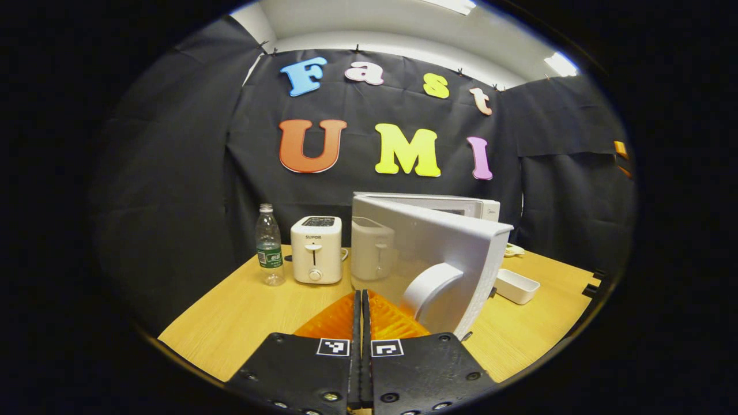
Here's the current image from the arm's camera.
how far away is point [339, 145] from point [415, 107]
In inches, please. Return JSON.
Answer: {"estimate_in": 20.0}
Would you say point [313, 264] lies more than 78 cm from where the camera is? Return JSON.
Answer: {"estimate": false}
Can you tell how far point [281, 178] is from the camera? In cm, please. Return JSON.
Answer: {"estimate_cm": 72.5}
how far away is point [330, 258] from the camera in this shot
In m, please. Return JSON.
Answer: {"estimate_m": 0.405}
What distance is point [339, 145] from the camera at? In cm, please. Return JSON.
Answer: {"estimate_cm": 78.3}
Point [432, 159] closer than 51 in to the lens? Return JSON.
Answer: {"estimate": true}
